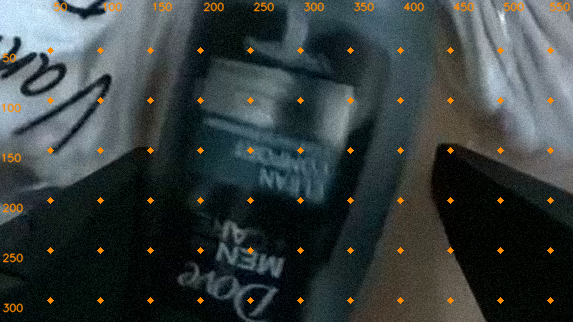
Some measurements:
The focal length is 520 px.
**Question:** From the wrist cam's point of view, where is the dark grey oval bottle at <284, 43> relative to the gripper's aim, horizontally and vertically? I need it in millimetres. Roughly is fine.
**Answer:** left 6, up 33

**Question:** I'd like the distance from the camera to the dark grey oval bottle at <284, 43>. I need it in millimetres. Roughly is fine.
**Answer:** 82

